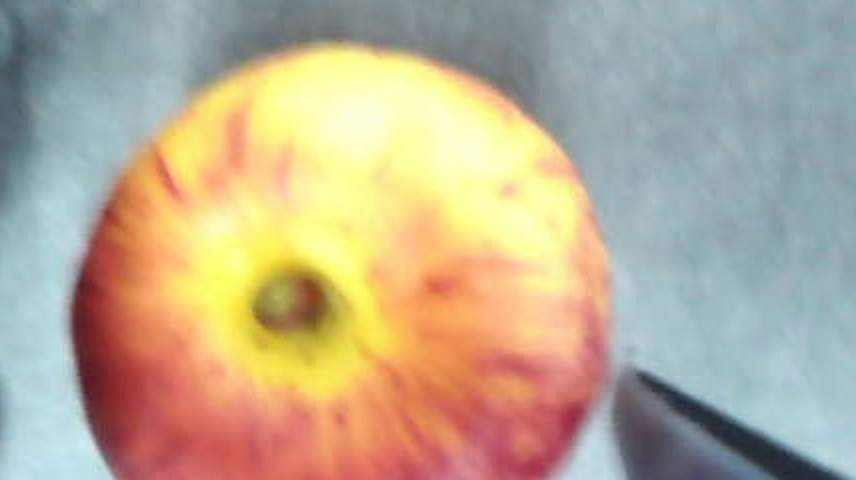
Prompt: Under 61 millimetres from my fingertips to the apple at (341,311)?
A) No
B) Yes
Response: B

